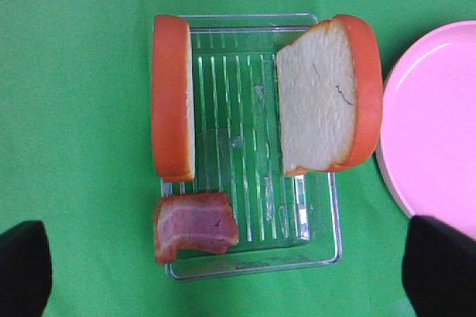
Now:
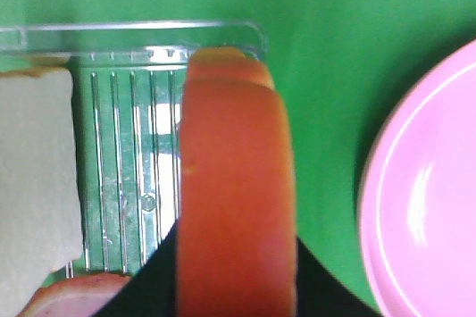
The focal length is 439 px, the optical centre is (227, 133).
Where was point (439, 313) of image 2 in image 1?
[429, 206]
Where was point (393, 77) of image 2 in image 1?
[382, 57]
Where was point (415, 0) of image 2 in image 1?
[389, 12]
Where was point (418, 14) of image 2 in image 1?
[392, 20]
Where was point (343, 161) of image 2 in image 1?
hidden
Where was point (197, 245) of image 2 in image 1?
moved
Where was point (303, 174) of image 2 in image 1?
hidden
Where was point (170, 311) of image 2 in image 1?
on the gripper
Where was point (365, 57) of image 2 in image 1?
hidden
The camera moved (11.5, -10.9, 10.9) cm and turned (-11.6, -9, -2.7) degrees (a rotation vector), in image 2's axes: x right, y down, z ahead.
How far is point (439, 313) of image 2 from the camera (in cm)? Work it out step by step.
In image 1: (429, 206)
Lens distortion: small
Without the rotation = (429, 206) rotated by (11.6, 9, 2.7) degrees = (514, 131)
Disparity in y = 131 − 313 = -182 px
Pixels from centre = 131 − 133 = -2 px
Depth = (focal length × move down − pixels from centre × move ahead) ÷ disparity = (439 × (-10.9) − (-2) × 10.9) ÷ (-182) = (-4785.1 − (-21.8)) ÷ (-182) = -4763.3 ÷ (-182) = 26.2 cm
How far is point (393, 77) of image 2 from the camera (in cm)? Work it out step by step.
In image 1: (382, 57)
Lens distortion: small
Without the rotation = (382, 57) rotated by (11.6, 9, 2.7) degrees = (484, -39)
Disparity in y = -39 − 77 = -116 px
Pixels from centre = -39 − 133 = -172 px
Depth = (focal length × move down − pixels from centre × move ahead) ÷ disparity = (439 × (-10.9) − (-172) × 10.9) ÷ (-116) = (-4785.1 − (-1874.8)) ÷ (-116) = -2910.3 ÷ (-116) = 25.1 cm
